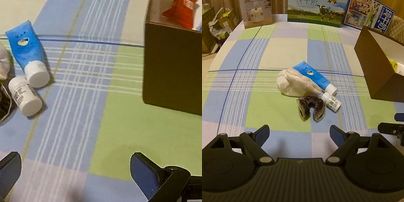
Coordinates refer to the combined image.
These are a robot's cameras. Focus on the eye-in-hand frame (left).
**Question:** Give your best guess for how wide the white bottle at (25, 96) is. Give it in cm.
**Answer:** Approx. 2.6 cm

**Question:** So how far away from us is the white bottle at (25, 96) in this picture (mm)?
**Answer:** Approx. 261 mm

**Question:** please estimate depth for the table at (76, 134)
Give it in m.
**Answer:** Approx. 0.253 m

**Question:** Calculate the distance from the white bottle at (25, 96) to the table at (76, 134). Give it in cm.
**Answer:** Approx. 7.2 cm

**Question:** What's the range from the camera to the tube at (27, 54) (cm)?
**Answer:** Approx. 30.4 cm

